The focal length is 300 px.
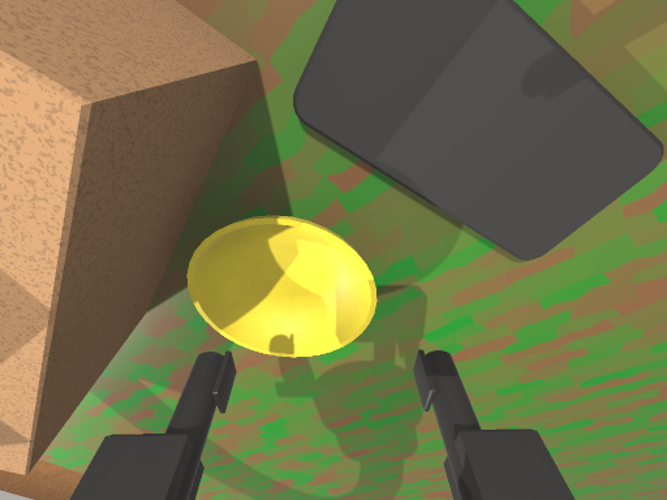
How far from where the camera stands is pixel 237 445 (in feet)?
1.090

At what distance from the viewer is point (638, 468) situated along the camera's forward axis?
0.321 m

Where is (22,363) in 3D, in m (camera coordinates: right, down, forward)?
(-0.084, 0.031, 0.081)

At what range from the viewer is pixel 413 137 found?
0.127 meters

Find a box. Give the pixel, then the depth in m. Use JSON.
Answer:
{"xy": [94, 186], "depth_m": 0.056}

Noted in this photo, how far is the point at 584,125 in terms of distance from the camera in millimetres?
122

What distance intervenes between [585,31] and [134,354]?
0.327 m

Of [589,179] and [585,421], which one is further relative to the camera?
[585,421]

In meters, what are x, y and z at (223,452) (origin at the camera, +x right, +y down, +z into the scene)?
(-0.125, 0.231, 0.344)

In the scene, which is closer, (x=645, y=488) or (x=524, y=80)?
(x=524, y=80)

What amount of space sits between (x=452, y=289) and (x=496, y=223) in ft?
0.176

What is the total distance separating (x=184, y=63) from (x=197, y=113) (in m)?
0.016

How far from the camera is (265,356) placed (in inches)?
9.24

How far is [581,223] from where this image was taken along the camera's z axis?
5.81 inches

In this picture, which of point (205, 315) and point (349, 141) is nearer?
point (349, 141)

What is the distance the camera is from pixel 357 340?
219mm

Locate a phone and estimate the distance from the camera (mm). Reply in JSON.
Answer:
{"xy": [474, 116], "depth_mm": 122}

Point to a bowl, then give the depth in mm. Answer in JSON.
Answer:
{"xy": [282, 287], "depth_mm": 186}

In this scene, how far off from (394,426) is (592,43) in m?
0.308

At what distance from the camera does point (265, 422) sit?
0.298 metres
